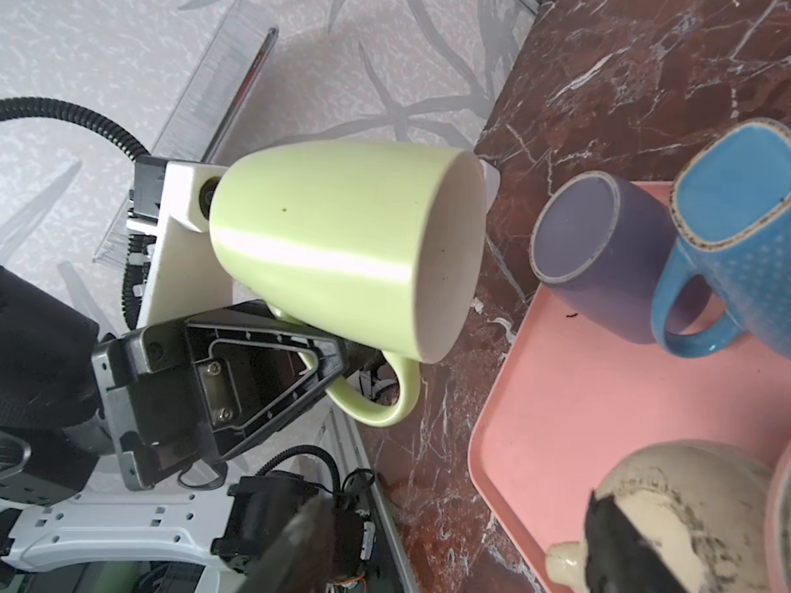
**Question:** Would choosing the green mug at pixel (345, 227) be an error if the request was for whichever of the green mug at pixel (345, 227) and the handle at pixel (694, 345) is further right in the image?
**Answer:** Yes.

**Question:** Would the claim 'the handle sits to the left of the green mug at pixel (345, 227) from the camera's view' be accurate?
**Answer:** No.

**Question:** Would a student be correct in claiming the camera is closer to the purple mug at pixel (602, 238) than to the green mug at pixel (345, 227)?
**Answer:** No.

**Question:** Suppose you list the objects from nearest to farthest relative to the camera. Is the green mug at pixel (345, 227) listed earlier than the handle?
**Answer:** Yes.

